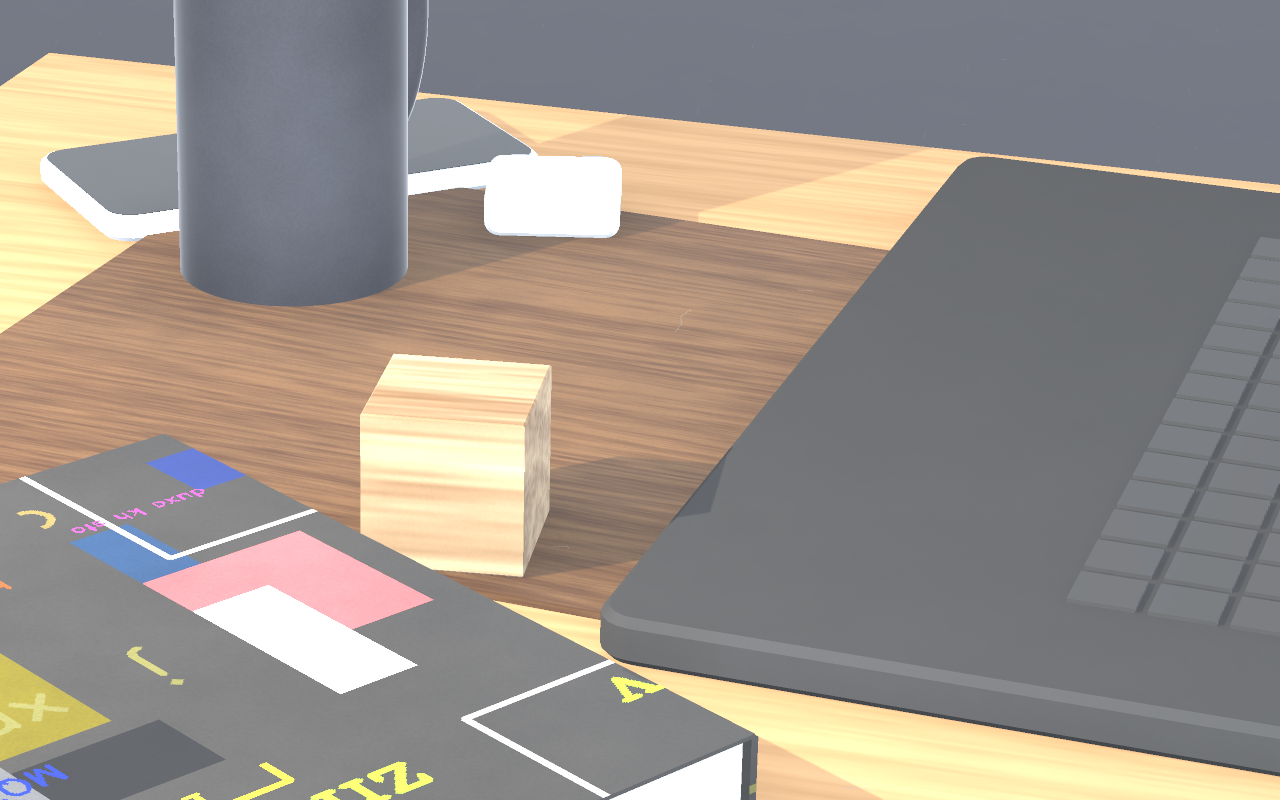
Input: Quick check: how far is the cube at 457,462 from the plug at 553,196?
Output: 236 mm
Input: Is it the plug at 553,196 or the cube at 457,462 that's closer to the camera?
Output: the cube
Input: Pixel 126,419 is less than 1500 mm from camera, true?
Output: yes
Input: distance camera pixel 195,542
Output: 843 mm
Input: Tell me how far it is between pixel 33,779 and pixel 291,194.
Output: 318 mm
